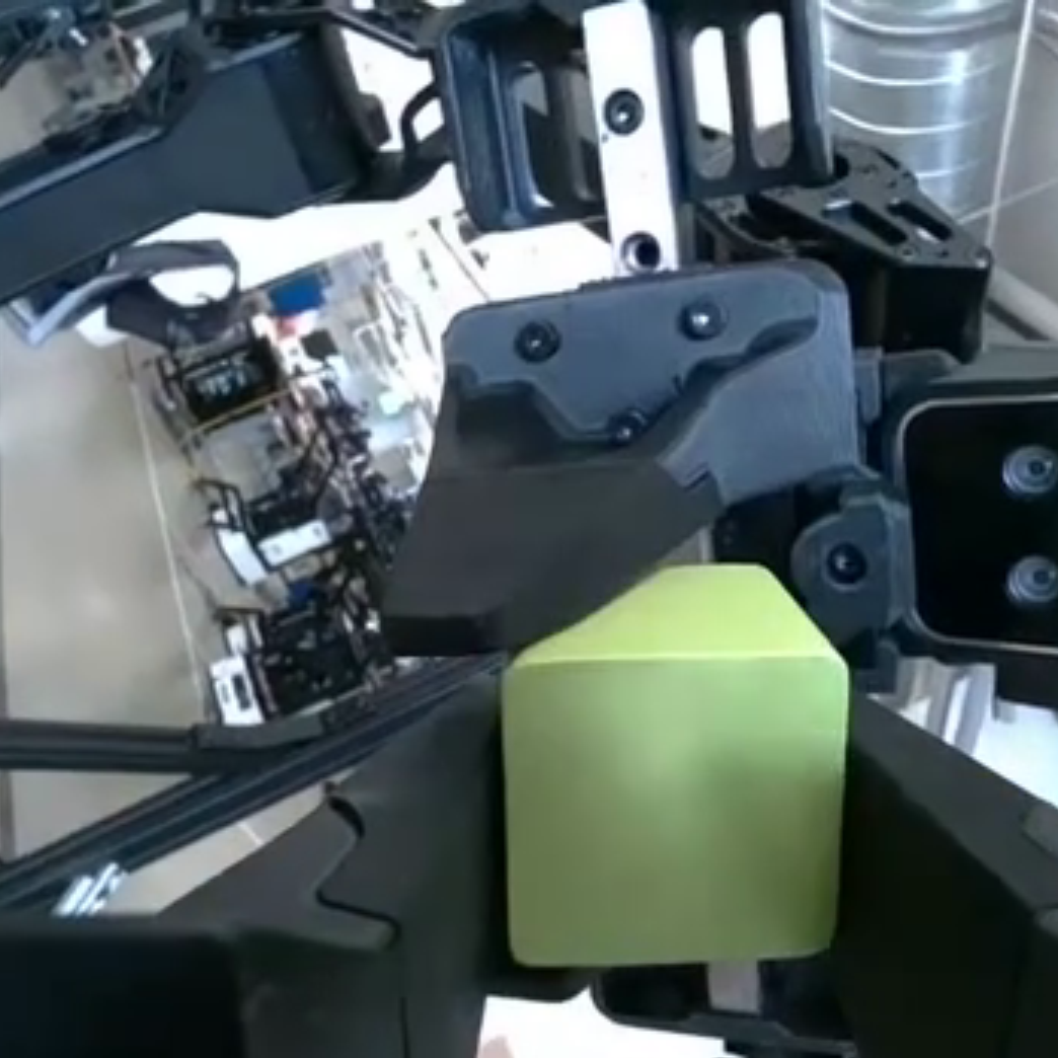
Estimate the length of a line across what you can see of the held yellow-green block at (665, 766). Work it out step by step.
Real size ≈ 3.0 cm
Endpoints: (502, 772), (843, 760)
Apparent size = √((843 - 502)² + (772 - 760)²) = 341 px
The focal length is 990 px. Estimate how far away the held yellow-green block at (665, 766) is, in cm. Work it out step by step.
Depth = focal length × real size / apparent size = 990 × 3.0 / 341 = 8.7 cm
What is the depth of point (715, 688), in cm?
8.5
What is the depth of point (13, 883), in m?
0.591
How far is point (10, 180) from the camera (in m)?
0.335
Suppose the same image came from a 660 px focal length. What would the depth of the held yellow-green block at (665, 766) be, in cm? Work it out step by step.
Depth = focal length × real size / apparent size = 660 × 3.0 / 341 = 5.8 cm
